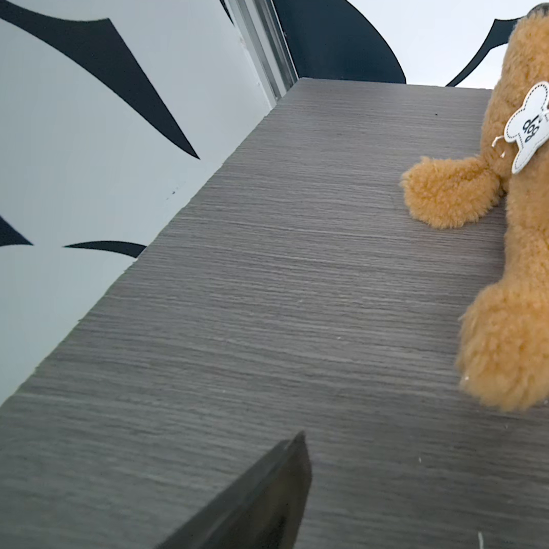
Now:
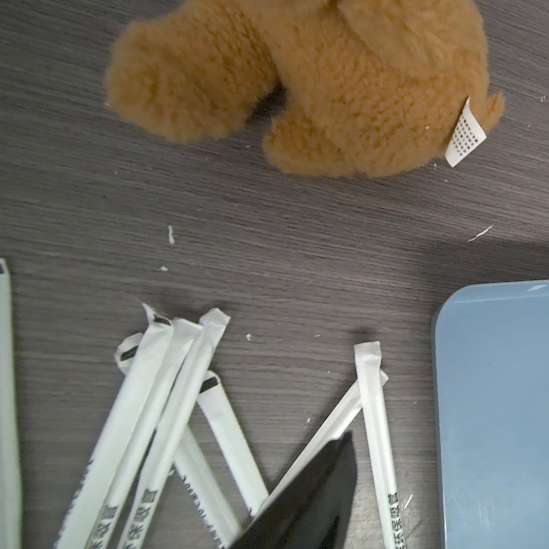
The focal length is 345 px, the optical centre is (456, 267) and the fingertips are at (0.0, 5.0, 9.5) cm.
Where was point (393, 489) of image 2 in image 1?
out of view
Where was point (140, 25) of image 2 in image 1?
[494, 289]
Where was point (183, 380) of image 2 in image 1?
out of view
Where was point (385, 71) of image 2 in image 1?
out of view
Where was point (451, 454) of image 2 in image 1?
out of view
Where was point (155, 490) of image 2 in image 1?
out of view
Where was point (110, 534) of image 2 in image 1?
out of view
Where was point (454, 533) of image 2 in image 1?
out of view
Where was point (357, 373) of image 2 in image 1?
out of view
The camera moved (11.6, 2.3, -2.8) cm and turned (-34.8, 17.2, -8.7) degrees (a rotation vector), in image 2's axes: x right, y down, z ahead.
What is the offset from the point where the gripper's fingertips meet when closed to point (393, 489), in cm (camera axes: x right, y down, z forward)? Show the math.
In image 1: out of view, so can't triangulate
Depth ≈ 21.6 cm
Right of the camera ≈ -4.0 cm
Down from the camera ≈ 13.0 cm
Offset = (right, down, depth) - fingertips = (-4.0, 13.0, 21.6) - (0.0, 5.0, 9.5) = (-4.0, 8.0, 12.1) cm
Between the fingers? no
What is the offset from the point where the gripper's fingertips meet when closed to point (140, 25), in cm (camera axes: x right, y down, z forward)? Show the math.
In image 1: (494, 289)
Lens distortion: small
With the camera's turn undone = (494, 289) rotated by (34.8, -17.2, 8.7) degrees = (398, 54)
Parallax in x = 398 - 140 = 258 px
Pixels from centre = 398 - 456 = -58 px
Depth = (focal length × move right - pixels from centre × move ahead) / parallax = (345 × 11.6 - (-58) × (-2.8)) / 258 = (4002 - 162.4) / 258 = 3839.6 / 258 = 14.9 cm
Right of the camera ≈ -13.7 cm
Down from the camera ≈ -9.8 cm
Offset = (right, down, depth) - fingertips = (-13.7, -9.8, 14.9) - (0.0, 5.0, 9.5) = (-13.7, -14.8, 5.4) cm
Between the fingers? no
